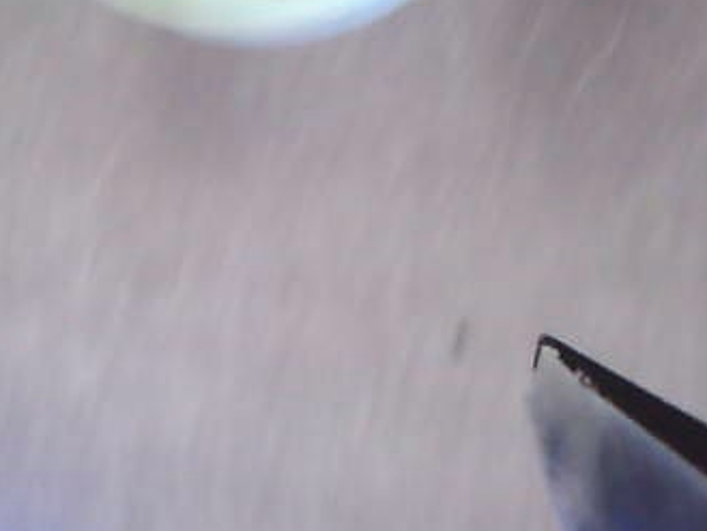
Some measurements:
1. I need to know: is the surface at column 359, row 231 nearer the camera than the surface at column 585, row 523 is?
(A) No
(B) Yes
A
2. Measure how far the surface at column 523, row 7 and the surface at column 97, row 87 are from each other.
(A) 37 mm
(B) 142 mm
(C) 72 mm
B
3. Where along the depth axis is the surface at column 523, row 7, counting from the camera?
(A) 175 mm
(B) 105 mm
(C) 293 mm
C
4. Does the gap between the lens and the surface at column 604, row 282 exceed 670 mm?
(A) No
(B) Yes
A
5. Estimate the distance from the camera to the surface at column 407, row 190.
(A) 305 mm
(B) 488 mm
A
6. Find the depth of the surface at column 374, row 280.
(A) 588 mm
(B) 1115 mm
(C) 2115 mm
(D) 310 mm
D
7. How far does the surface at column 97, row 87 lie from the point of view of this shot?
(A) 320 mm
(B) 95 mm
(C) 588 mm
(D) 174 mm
A
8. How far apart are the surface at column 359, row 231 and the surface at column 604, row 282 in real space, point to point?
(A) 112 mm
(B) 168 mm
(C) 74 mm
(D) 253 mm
C
